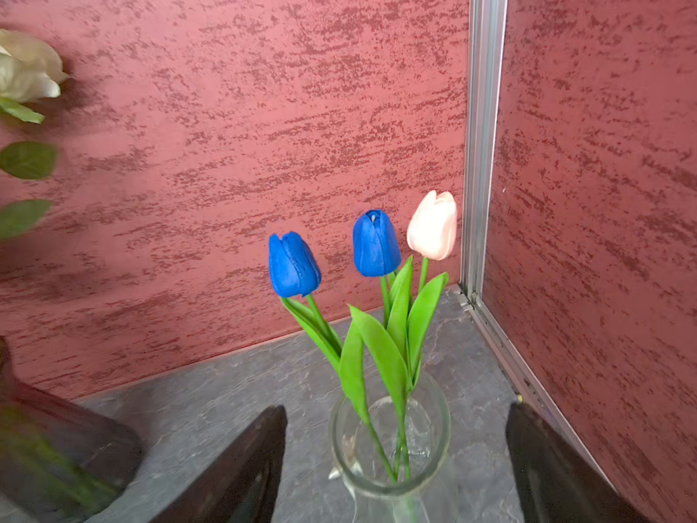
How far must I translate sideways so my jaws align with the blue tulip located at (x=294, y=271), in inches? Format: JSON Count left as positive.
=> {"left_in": 2.6}
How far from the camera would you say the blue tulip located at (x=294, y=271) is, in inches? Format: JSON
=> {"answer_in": 7.7}
